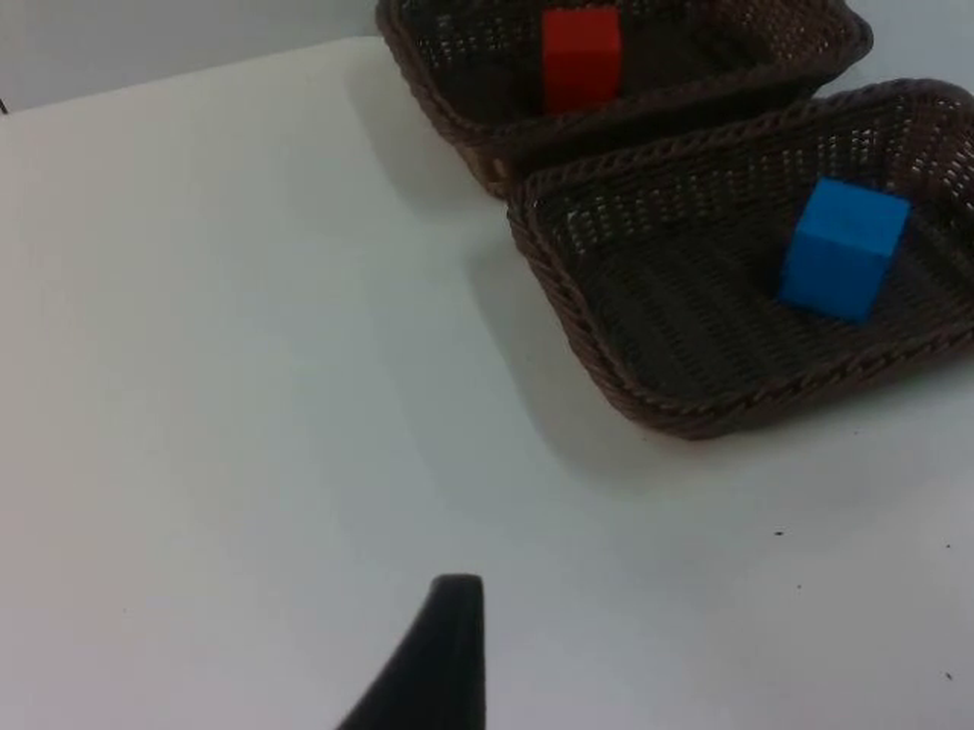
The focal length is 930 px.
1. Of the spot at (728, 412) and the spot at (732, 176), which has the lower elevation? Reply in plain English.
Of the spot at (728, 412) and the spot at (732, 176), the spot at (732, 176) is lower.
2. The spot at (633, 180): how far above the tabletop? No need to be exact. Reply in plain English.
The spot at (633, 180) is 0.05 m above the tabletop.
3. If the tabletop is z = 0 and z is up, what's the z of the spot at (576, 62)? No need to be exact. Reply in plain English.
The spot at (576, 62) is 0.06 m above the tabletop.
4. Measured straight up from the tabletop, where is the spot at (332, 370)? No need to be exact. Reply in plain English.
Measured up from the tabletop, the spot at (332, 370) is at 0.00 m.
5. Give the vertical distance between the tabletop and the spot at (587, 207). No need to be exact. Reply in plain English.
Relative to the tabletop, the height of the spot at (587, 207) is 0.04 m.
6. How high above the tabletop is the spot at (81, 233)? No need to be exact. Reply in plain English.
Measured up from the tabletop, the spot at (81, 233) is at 0.00 m.
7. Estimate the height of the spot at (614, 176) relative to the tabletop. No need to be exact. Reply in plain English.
The spot at (614, 176) is 0.05 m above the tabletop.
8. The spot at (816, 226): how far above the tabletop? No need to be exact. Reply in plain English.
Measured up from the tabletop, the spot at (816, 226) is at 0.06 m.
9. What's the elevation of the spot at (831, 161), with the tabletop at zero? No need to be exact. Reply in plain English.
The spot at (831, 161) is 0.03 m above the tabletop.
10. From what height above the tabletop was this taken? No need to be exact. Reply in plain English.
The lens's height over the tabletop is 0.39 m.
